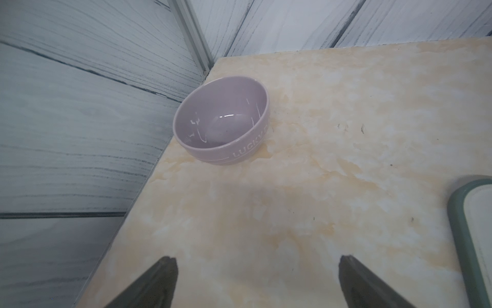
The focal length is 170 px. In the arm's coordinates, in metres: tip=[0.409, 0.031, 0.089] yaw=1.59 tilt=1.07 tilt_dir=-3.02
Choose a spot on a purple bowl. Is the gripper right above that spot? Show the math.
Purple bowl: pixel (223, 114)
Spot straight below the gripper: (263, 265)
Error right in the picture ≈ -0.047 m
Error up in the picture ≈ 0.176 m
Picture right, in the arm's axes = (cos(yaw), sin(yaw)) = (cos(1.59), sin(1.59)) = (-0.019, 1.000)
Picture up, in the arm's axes = (-sin(yaw), cos(yaw)) = (-1.000, -0.019)
Move = error right * picture right + error up * picture up = -0.047 * (-0.019, 1.000) + 0.176 * (-1.000, -0.019) = (-0.175, -0.050) m
Target = tip + move = (0.409, 0.031) + (-0.175, -0.050) = (0.234, -0.019) m
Distance to move = sqrt((-0.175)^2 + (-0.050)^2) = 0.182 m
Lined up (within 0.02 m)? 0.182 >= 0.02, so no
